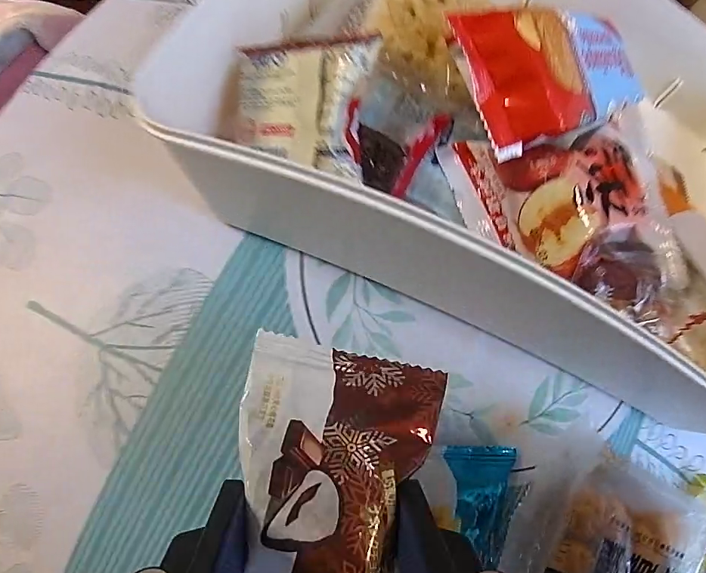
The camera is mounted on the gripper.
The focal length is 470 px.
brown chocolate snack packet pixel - (x=347, y=469)
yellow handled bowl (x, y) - No yellow handled bowl visible.
